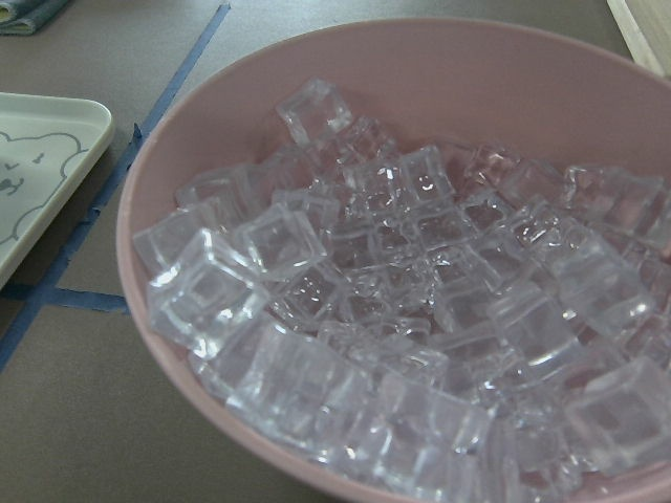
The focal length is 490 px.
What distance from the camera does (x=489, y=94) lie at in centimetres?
22.5

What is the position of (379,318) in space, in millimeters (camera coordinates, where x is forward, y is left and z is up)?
(176, -15, -23)

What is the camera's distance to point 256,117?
211mm

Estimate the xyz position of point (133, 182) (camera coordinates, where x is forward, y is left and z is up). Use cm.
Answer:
(15.9, 6.6, 2.3)

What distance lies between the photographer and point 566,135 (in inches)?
8.49

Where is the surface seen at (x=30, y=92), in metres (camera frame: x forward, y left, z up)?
(0.362, 0.227, 0.121)

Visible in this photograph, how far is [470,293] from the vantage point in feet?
0.583

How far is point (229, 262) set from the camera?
15.7cm

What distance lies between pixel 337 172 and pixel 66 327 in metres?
0.149

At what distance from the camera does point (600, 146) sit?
20.6 centimetres

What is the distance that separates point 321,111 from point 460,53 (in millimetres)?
68

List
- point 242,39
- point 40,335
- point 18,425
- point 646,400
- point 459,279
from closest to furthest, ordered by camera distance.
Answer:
point 646,400 → point 459,279 → point 18,425 → point 40,335 → point 242,39

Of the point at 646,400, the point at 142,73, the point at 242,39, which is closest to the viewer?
the point at 646,400

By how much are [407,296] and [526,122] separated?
106mm

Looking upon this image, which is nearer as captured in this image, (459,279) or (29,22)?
(459,279)

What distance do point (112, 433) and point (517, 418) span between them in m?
0.159

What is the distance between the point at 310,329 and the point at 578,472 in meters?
0.089

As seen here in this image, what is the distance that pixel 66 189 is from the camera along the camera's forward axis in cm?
27.9

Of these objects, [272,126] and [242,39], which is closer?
[272,126]

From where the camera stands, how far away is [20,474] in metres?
0.191

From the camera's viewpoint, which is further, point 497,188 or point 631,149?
point 497,188

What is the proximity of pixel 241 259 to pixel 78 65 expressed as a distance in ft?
1.036

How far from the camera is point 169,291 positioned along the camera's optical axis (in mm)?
146
